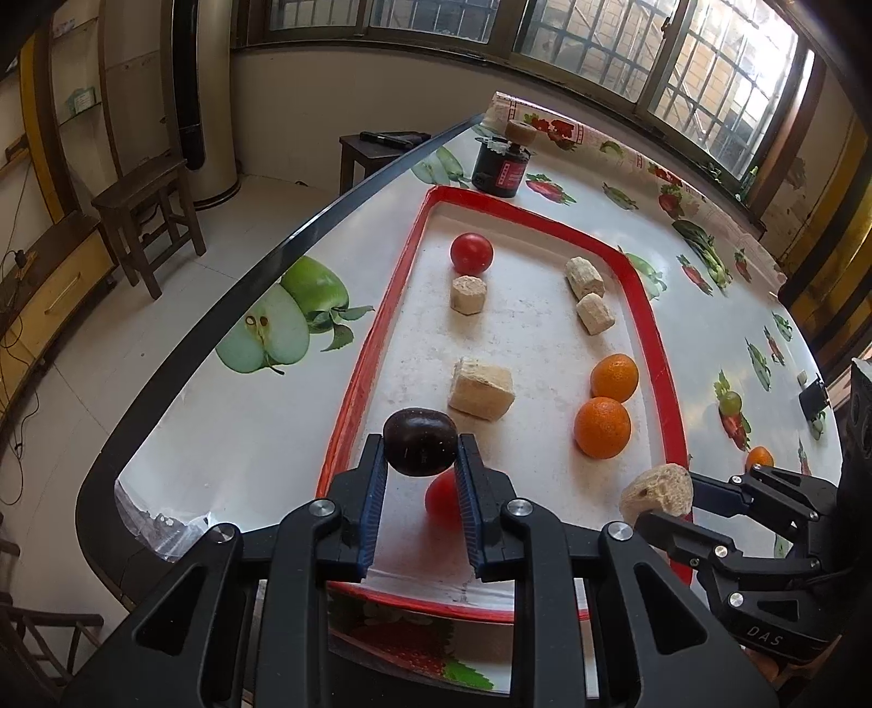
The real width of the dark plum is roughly 1.0 in.
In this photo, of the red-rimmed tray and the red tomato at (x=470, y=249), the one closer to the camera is the red-rimmed tray.
